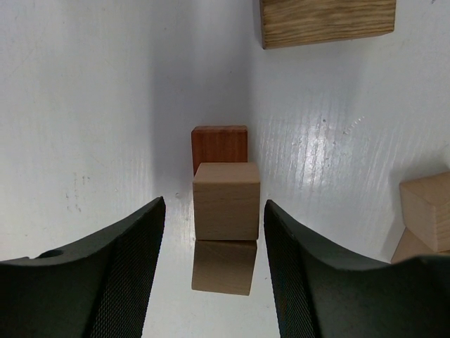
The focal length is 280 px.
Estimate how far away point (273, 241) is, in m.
0.114
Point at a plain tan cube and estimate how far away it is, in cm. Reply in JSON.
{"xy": [226, 186], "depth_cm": 11.9}
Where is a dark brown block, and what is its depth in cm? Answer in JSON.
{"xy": [216, 144], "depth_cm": 14.5}
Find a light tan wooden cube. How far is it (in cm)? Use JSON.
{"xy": [425, 196], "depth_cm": 14.3}
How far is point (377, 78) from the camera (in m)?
0.144
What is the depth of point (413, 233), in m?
0.161
